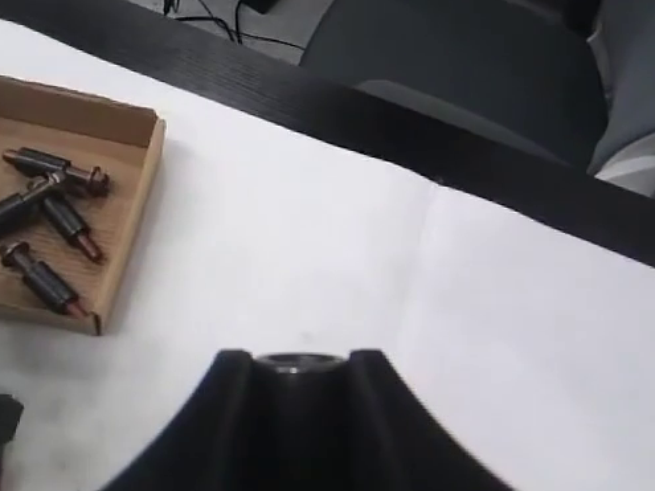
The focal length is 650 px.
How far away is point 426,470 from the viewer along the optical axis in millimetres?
79

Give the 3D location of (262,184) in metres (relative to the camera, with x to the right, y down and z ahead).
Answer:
(-0.050, -0.047, 0.494)

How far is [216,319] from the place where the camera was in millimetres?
440

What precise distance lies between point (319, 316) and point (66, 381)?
16.9 centimetres

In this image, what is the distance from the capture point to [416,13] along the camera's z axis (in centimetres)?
104.6

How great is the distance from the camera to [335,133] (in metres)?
0.53

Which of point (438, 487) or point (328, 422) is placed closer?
point (438, 487)

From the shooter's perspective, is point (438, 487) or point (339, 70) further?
point (339, 70)

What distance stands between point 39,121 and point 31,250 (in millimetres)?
104

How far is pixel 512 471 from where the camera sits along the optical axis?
43.6 cm

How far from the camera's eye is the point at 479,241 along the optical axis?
1.673 feet

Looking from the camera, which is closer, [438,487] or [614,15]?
[438,487]

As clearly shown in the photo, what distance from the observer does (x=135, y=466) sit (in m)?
0.08

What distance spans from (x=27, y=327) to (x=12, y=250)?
5.0 cm

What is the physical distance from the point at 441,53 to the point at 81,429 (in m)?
0.81

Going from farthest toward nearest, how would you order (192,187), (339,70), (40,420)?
(339,70) → (192,187) → (40,420)

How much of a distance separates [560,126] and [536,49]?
0.502 ft

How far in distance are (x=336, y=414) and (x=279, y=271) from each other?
360 millimetres

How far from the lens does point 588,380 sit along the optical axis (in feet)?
1.56

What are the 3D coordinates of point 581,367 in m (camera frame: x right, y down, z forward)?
(0.181, 0.087, 0.479)

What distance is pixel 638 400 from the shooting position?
1.563ft

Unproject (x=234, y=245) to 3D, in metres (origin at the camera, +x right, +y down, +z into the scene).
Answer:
(-0.067, 0.000, 0.467)

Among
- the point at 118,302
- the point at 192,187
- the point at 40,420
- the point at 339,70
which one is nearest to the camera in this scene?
the point at 40,420
